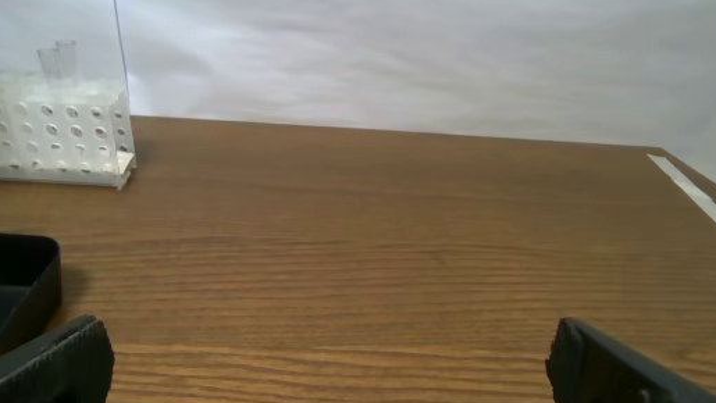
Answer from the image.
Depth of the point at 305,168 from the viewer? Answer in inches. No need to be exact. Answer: Approximately 21 inches
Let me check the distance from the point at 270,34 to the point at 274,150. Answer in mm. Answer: Approximately 147 millimetres
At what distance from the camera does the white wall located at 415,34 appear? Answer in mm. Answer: Approximately 588 millimetres
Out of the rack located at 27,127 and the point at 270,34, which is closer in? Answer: The rack located at 27,127
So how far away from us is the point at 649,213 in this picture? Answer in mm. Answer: Approximately 548 millimetres
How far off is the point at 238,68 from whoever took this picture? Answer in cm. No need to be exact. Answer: Approximately 58 centimetres
